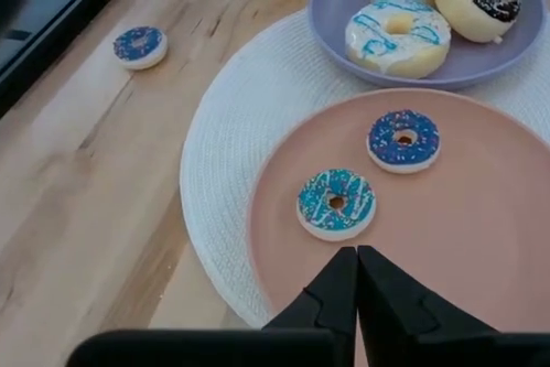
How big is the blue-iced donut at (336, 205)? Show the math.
Real size ~ 4.8 cm
Edges: (309, 231), (363, 177)
Size in pixels = sqrt((363 - 309)**2 + (231 - 177)**2) = 76 px
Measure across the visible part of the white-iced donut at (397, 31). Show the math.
Real size ~ 8.0 cm
Edges: (345, 39), (450, 39)
Size in pixels = 450 - 345 = 105 px
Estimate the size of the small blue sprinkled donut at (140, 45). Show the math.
Real size ~ 4.7 cm
Edges: (114, 47), (165, 47)
Size in pixels = 165 - 114 = 51 px
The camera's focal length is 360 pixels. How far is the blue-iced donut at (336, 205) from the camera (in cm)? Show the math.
Distance = focal length * real size / size in pixels = 360 * 4.8 / 76 = 22.7 cm
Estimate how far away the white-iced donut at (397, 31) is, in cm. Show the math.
Distance = focal length * real size / size in pixels = 360 * 8.0 / 105 = 27.4 cm
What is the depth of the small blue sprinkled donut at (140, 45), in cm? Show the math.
Distance = focal length * real size / size in pixels = 360 * 4.7 / 51 = 33.2 cm
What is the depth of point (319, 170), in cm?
24.3
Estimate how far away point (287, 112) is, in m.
0.286
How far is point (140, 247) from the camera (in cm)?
23.7
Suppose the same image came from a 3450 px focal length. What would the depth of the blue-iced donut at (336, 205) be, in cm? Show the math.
Distance = focal length * real size / size in pixels = 3450 * 4.8 / 76 = 217.9 cm
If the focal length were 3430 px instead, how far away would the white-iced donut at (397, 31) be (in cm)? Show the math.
Distance = focal length * real size / size in pixels = 3430 * 8.0 / 105 = 261.3 cm
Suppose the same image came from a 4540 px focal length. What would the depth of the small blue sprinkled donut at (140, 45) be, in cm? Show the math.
Distance = focal length * real size / size in pixels = 4540 * 4.7 / 51 = 418.4 cm
